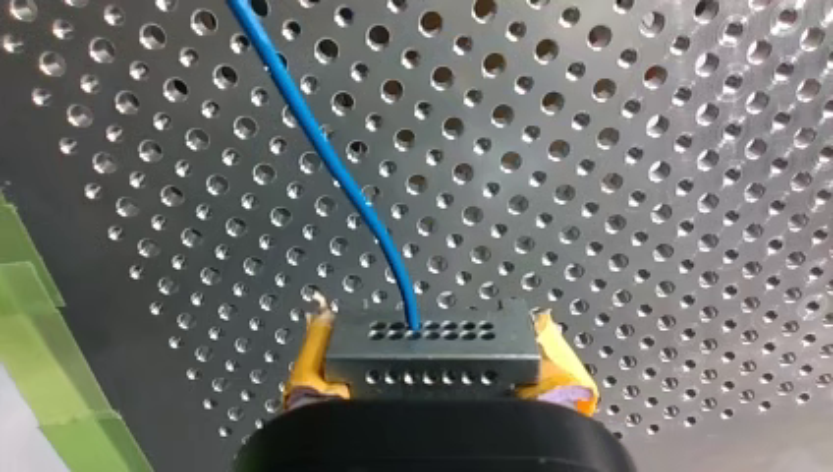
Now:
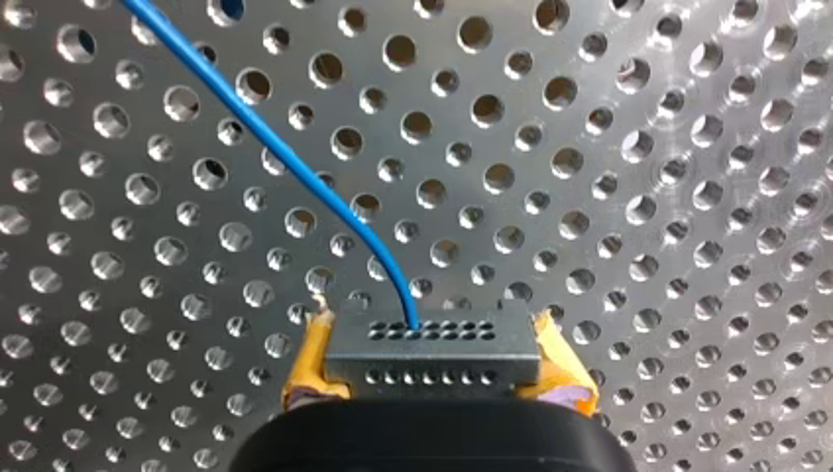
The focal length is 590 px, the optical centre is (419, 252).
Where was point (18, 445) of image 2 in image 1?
[240, 342]
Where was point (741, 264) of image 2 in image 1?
[779, 199]
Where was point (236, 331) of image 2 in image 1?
[408, 254]
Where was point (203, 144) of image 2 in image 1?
[402, 118]
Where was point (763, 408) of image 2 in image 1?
[791, 310]
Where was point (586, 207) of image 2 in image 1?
[668, 158]
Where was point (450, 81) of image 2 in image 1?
[576, 69]
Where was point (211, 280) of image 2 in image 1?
[395, 216]
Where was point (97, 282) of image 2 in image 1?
[316, 218]
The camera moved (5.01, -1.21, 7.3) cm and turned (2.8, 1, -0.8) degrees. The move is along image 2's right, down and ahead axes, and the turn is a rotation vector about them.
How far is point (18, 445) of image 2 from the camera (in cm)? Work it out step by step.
Match in image 1: (240, 342)
Lens distortion: small
Corrected for the turn = (240, 342) rotated by (-2.8, -1, 0.8) degrees = (226, 370)
Parallax in x = 226 - 18 = 208 px
Pixels from centre = 226 - 419 = -193 px
Depth = (focal length × move right - pixels from centre × move ahead) / parallax = (590 × 5.01 - (-193) × 7.3) / 208 = (2955.9 - (-1408.9)) / 208 = 4364.8 / 208 = 21.0 cm
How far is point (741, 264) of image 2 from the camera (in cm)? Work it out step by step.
Match in image 1: (779, 199)
Lens distortion: small
Corrected for the turn = (779, 199) rotated by (-2.8, -1, 0.8) degrees = (764, 233)
Parallax in y = 233 - 264 = -31 px
Pixels from centre = 233 - 252 = -19 px
Depth = (focal length × move down - pixels from centre × move ahead) / parallax = (590 × (-1.21) - (-19) × 7.3) / (-31) = (-713.9 - (-138.7)) / (-31) = -575.2 / (-31) = 18.6 cm
